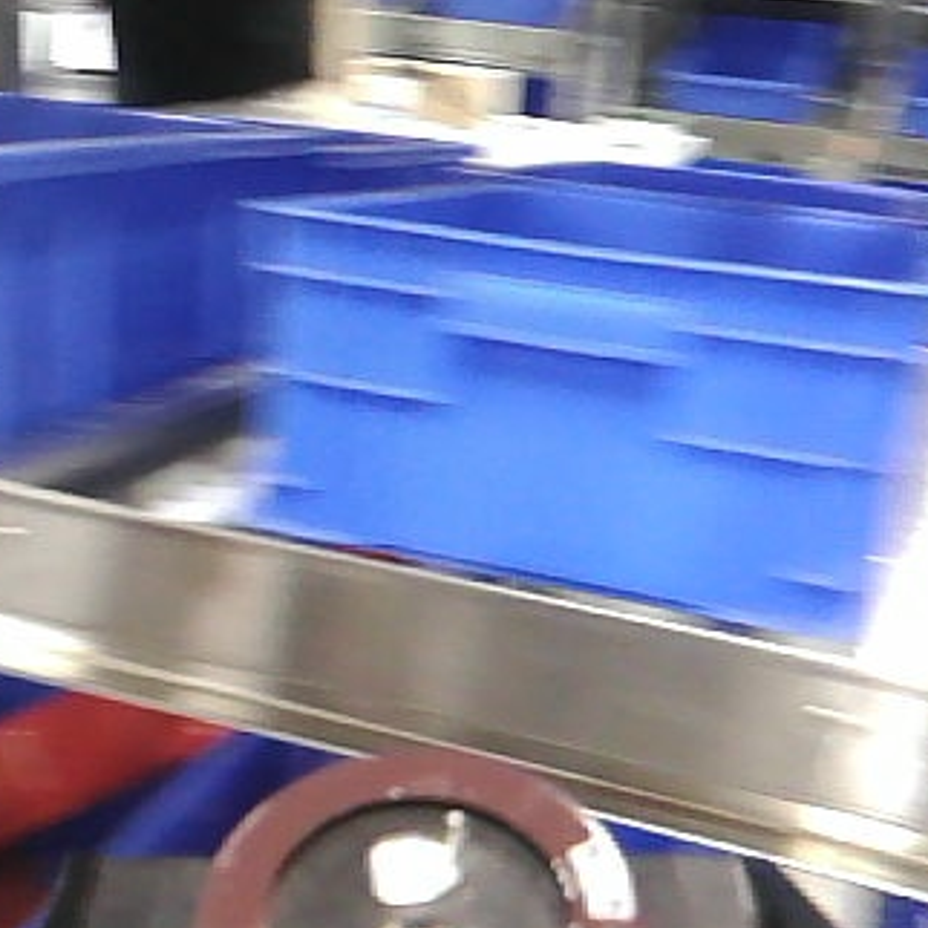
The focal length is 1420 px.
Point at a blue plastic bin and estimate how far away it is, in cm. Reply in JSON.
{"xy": [563, 381], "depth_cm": 64.9}
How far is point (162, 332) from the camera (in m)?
0.909
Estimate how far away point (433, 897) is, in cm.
10.2
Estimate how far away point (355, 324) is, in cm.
68.5
